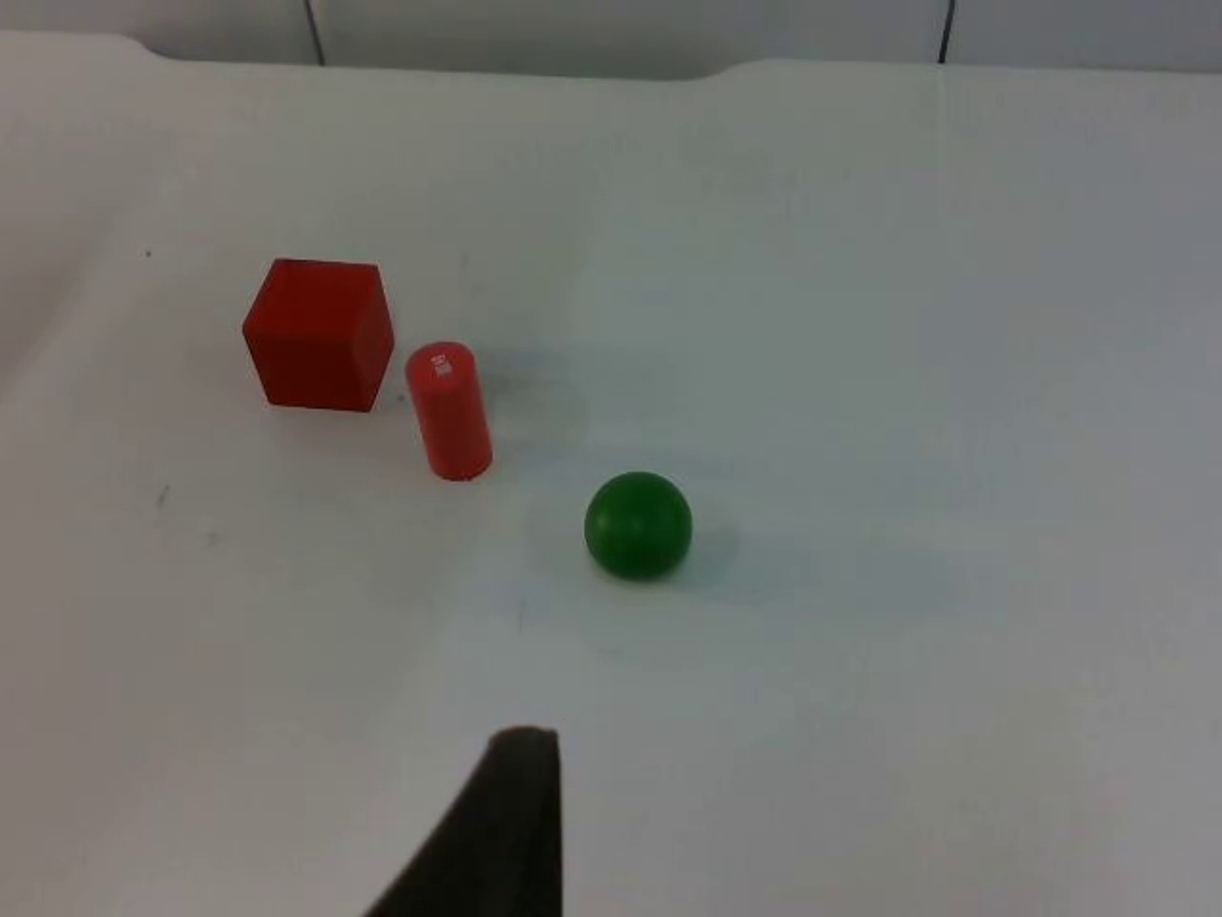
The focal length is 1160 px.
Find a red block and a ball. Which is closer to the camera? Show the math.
Red block: at (316, 329), depth ≈ 50.0 cm
Ball: at (638, 516), depth ≈ 44.5 cm
Compare the depths: 44.5 < 50.0
Answer: ball
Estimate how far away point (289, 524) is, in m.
0.49
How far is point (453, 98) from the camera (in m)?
0.70
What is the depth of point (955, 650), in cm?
43.6
